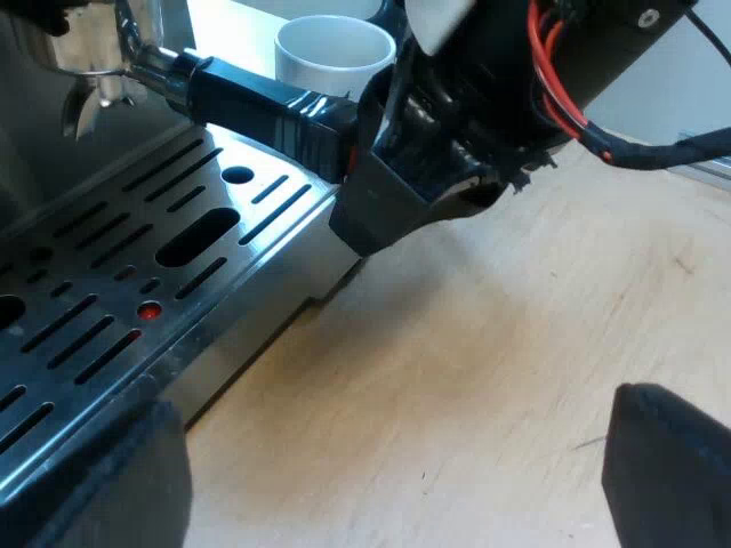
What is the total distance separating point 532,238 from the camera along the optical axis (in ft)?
1.597

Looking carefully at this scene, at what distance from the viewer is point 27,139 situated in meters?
0.342

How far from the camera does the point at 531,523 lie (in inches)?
12.88

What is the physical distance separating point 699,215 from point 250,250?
35.3 centimetres

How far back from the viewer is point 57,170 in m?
0.364

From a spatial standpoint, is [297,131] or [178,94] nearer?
[297,131]

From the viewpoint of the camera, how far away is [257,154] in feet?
1.395

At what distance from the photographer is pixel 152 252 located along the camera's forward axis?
1.153 ft

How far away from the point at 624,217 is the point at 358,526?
320 mm

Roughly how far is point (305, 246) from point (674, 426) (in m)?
0.292

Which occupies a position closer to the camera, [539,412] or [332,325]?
[539,412]

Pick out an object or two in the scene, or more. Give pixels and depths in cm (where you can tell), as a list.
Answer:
- table [491, 365]: 39.6 cm
- metal strip [717, 174]
- white mug [334, 51]: 50.3 cm

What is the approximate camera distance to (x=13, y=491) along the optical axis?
25.3cm

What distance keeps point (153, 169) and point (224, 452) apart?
172 mm

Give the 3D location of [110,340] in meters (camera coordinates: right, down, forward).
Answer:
(-0.117, 0.022, 0.308)

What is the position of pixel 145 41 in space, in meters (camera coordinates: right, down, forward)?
(-0.095, -0.103, 0.289)

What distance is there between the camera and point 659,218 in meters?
0.519

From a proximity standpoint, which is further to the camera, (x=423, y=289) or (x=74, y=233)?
(x=423, y=289)
